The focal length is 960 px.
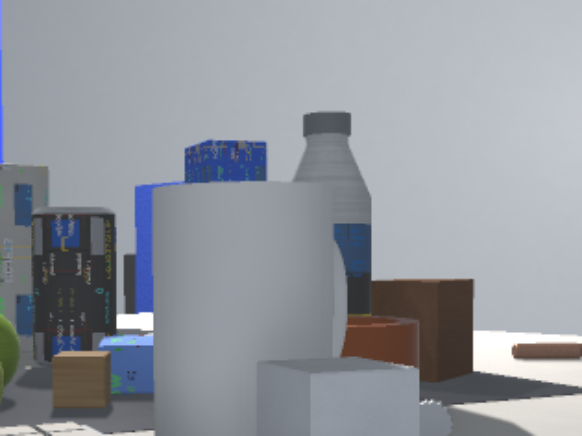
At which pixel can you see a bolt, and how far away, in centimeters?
(435,422), 42.8 centimeters

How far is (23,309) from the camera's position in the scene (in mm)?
834

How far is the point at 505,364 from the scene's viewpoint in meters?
0.754

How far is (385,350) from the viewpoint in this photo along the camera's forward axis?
19.28 inches

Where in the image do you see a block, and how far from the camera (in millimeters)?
[339, 425], 333 millimeters

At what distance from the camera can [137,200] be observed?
8.549ft

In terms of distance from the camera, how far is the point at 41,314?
709 millimetres

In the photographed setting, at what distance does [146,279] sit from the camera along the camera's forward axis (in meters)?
2.576

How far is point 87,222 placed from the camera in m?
0.710
